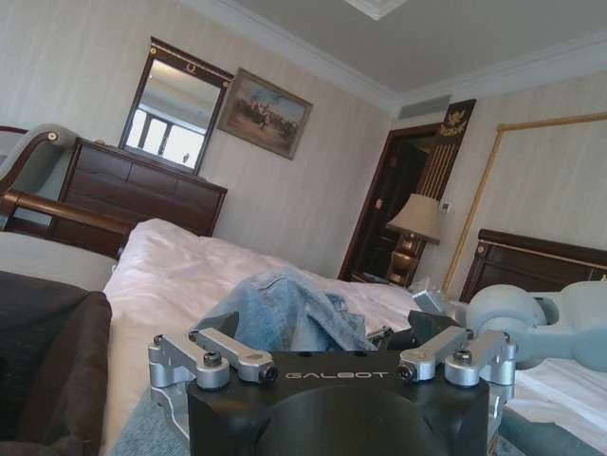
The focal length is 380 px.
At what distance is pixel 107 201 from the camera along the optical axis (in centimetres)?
286.6

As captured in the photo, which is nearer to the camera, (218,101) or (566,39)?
(566,39)

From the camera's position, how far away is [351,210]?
4.18 meters

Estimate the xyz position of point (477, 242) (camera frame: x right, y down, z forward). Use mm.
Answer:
(1233, 74, 2662)

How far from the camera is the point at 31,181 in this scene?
272.1cm

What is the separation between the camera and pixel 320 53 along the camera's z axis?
12.280ft

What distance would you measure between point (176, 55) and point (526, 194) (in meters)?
2.99

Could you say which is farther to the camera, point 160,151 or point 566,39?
point 160,151

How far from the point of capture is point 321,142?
12.881ft

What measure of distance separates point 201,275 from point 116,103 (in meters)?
2.89

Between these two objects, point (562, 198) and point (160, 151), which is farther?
point (160, 151)

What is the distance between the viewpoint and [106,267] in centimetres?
134.7

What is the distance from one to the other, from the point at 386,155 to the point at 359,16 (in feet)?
4.91

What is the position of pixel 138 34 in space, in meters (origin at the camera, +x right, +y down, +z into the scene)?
(-1.420, -1.690, 3.181)

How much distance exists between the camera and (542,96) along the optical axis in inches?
100.07

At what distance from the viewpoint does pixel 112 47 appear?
312.6cm

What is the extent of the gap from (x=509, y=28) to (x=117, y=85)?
3070 mm
